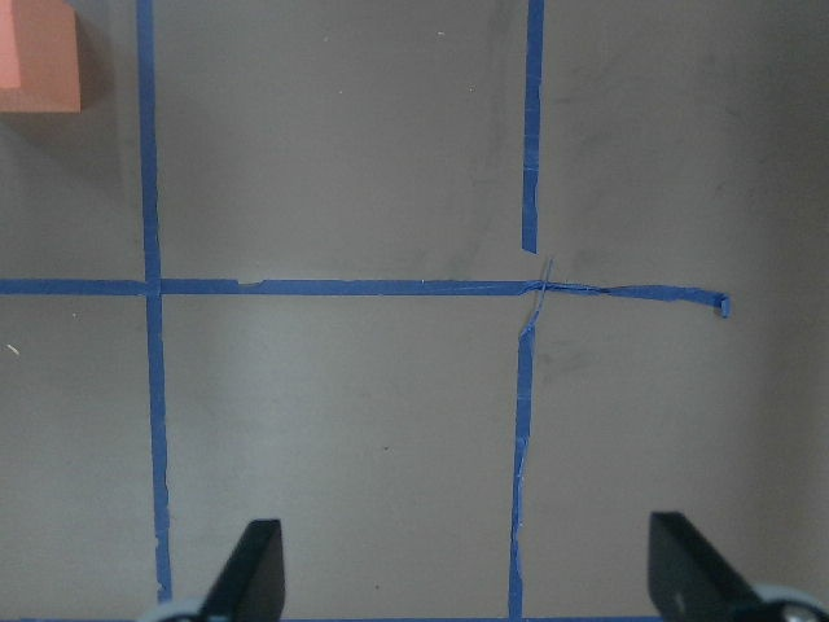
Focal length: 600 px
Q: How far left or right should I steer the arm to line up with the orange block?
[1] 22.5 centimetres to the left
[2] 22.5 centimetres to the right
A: 1
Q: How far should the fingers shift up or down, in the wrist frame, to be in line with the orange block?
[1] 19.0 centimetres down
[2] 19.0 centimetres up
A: 2
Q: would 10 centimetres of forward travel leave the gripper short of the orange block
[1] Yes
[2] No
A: 1
